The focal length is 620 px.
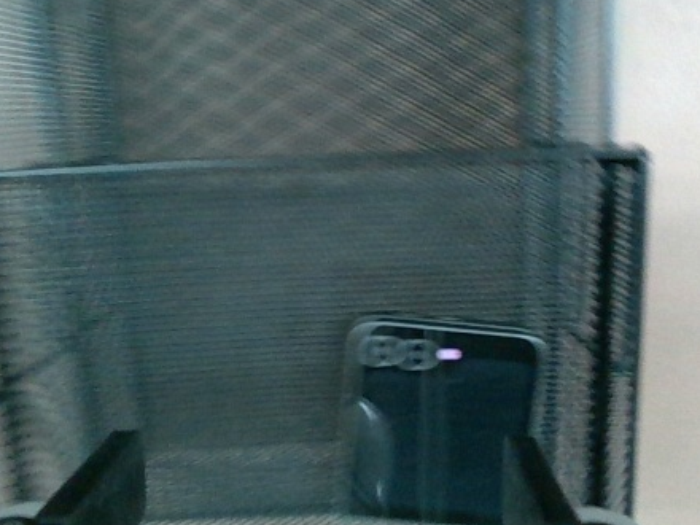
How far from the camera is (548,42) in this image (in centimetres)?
31.3

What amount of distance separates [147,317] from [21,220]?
0.135m

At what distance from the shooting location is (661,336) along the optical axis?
379mm

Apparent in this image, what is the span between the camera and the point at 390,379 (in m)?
0.234

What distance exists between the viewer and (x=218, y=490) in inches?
14.97

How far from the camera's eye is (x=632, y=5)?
33.3cm

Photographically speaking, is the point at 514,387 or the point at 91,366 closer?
the point at 514,387

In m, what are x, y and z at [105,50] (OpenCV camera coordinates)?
(-0.136, -0.119, 0.340)

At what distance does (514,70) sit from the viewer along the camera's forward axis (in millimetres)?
341

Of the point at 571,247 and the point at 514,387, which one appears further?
the point at 571,247

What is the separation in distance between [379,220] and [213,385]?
144mm

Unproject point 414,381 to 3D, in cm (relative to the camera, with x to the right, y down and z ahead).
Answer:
(2.4, 4.4, 23.4)

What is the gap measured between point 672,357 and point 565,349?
0.462 feet

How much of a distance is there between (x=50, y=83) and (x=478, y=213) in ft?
0.763

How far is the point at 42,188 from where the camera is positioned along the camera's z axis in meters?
0.255

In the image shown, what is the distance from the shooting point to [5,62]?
0.248 m

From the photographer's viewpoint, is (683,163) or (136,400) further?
(136,400)
